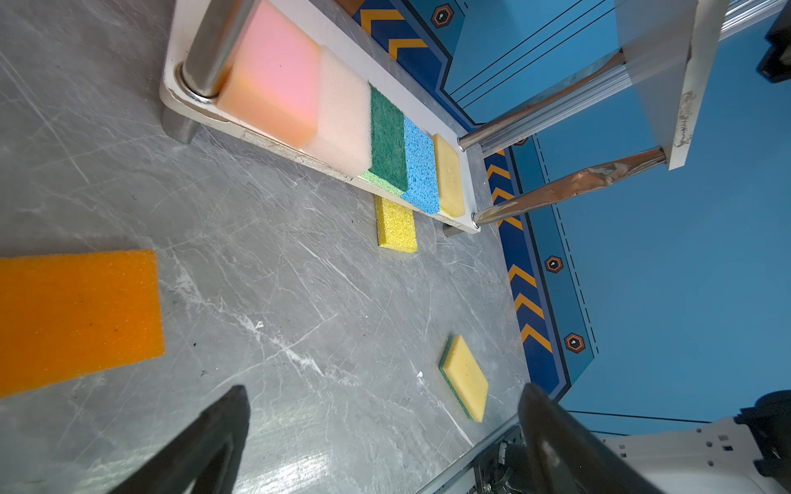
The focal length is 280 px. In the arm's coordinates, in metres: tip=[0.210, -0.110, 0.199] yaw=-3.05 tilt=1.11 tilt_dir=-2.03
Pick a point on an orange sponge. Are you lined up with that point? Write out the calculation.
Orange sponge: pixel (77, 316)
Going straight down, the gripper lands at: (201, 384)
Error right in the picture: about -0.080 m
Error up in the picture: about 0.037 m
Picture right, in the arm's axes = (cos(yaw), sin(yaw)) = (cos(-3.05), sin(-3.05)) = (-0.996, -0.091)
Picture up, in the arm's axes = (-sin(yaw), cos(yaw)) = (0.091, -0.996)
Move = error right * picture right + error up * picture up = -0.080 * (-0.996, -0.091) + 0.037 * (0.091, -0.996) = (0.083, -0.030) m
Target = tip + move = (0.210, -0.110) + (0.083, -0.030) = (0.293, -0.140) m
Distance to move = sqrt(0.083^2 + (-0.030)^2) = 0.088 m
Lined up (within 0.02 m)? 0.088 >= 0.02, so no
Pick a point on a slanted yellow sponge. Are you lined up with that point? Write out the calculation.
Slanted yellow sponge: pixel (466, 376)
Going straight down, the gripper lands at: (201, 384)
Error right in the picture: about 0.378 m
Error up in the picture: about -0.002 m
Picture right, in the arm's axes = (cos(yaw), sin(yaw)) = (cos(-3.05), sin(-3.05)) = (-0.996, -0.091)
Picture up, in the arm's axes = (-sin(yaw), cos(yaw)) = (0.091, -0.996)
Move = error right * picture right + error up * picture up = 0.378 * (-0.996, -0.091) + (-0.002) * (0.091, -0.996) = (-0.377, -0.032) m
Target = tip + move = (0.210, -0.110) + (-0.377, -0.032) = (-0.167, -0.142) m
Distance to move = sqrt((-0.377)^2 + (-0.032)^2) = 0.378 m
Lined up (within 0.02 m)? 0.378 >= 0.02, so no
